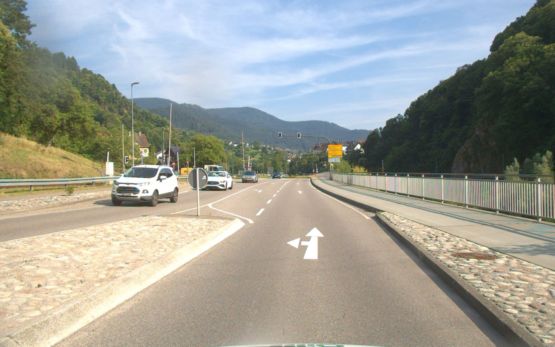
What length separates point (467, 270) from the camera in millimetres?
6652

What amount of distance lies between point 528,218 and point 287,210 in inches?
331

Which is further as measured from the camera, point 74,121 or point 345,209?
point 74,121

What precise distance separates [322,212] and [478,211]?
17.8ft

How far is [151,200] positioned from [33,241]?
11.1m

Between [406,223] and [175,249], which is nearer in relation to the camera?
[175,249]

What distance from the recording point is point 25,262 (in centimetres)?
615

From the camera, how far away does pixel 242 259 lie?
788cm

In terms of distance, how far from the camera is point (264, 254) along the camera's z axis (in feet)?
27.6

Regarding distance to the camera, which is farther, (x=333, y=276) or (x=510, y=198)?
(x=510, y=198)

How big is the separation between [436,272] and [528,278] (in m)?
1.39

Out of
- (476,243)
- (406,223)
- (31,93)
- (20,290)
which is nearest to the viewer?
(20,290)

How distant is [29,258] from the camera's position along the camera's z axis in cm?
655

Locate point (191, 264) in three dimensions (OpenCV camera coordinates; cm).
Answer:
(-145, 142, 746)

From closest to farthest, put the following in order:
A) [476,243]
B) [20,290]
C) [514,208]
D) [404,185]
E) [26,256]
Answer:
[20,290], [26,256], [476,243], [514,208], [404,185]

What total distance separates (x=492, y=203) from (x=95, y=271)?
42.8 feet

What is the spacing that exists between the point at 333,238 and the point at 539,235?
14.2 ft

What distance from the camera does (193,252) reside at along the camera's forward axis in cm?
822

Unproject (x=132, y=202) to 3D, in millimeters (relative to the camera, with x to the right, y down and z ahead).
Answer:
(-6506, 1329, 20275)

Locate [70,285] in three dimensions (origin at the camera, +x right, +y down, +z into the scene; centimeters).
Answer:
(-236, 122, 523)

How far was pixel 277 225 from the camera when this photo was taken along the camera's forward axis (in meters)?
13.2

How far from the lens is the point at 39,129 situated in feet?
181

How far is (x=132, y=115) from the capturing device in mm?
39164
